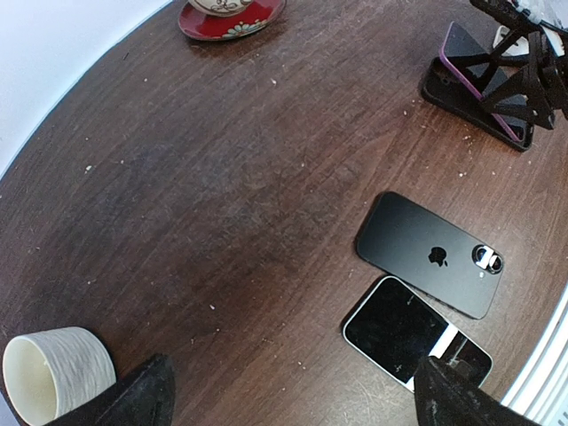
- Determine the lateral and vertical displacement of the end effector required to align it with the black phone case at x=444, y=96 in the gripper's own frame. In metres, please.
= right by 0.172 / up by 0.098
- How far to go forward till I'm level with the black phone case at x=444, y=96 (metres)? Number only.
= 0.266
